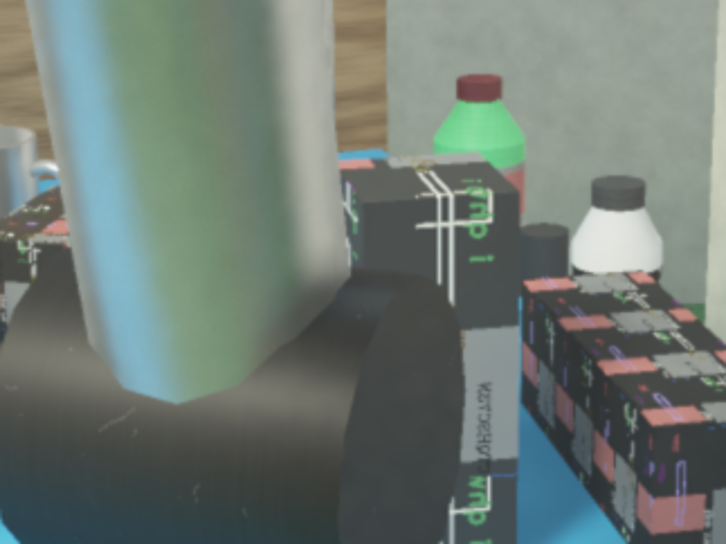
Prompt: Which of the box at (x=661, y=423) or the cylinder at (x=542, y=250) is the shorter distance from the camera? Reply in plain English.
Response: I'd say the box.

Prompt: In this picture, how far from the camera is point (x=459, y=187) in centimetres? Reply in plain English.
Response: 79.5 cm.

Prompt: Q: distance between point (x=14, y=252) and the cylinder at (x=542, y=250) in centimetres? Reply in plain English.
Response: 34.0 cm

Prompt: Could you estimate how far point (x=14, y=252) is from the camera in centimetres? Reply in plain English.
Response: Roughly 107.6 cm.

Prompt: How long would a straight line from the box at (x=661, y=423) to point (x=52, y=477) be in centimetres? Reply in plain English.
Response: Best guess: 38.5 cm.

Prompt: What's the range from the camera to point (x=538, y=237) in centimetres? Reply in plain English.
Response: It's roughly 118.9 cm from the lens.

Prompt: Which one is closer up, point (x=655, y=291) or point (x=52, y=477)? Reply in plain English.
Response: Point (x=52, y=477) is closer to the camera.

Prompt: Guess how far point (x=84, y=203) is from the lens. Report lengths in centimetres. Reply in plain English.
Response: Looks like 46.8 cm.

